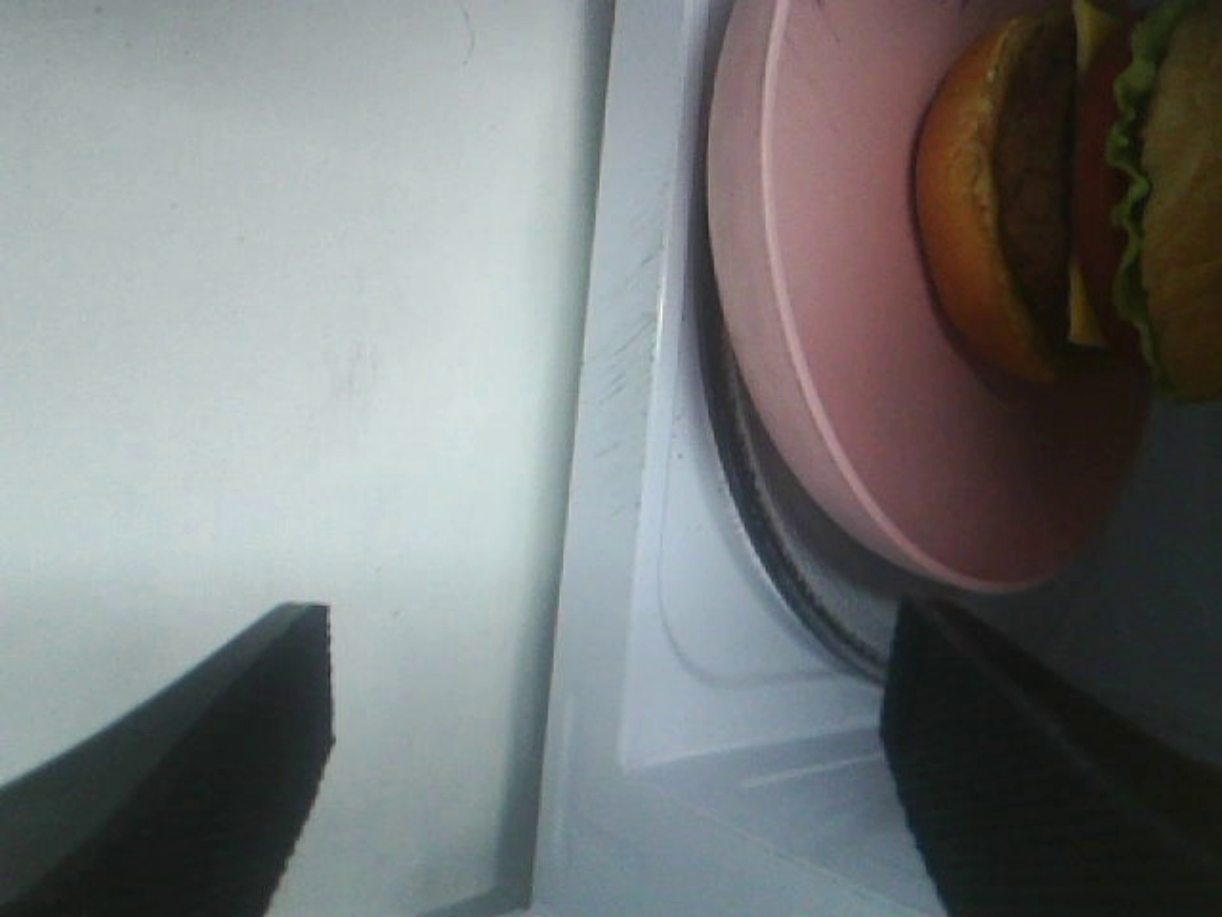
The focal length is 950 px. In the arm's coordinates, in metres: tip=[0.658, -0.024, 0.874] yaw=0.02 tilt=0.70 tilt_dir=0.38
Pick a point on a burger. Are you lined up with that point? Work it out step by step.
Burger: pixel (1051, 190)
Going straight down, the gripper lands at: (259, 498)
Error right in the image ≈ 0.175 m
Error up in the image ≈ 0.075 m
Image right, in the arm's axes = (cos(yaw), sin(yaw)) = (cos(0.02), sin(0.02)) = (1.000, 0.020)
Image up, in the arm's axes = (-sin(yaw), cos(yaw)) = (-0.020, 1.000)
Move = error right × image right + error up × image up = 0.175 × (1.000, 0.020) + 0.075 × (-0.020, 1.000) = (0.173, 0.079) m
Goal = tip + move = (0.658, -0.024) + (0.173, 0.079) = (0.831, 0.055) m
Distance to move = √(0.173² + 0.079²) = 0.190 m
Lined up (within 0.02 m)? 0.190 ≥ 0.02, so no
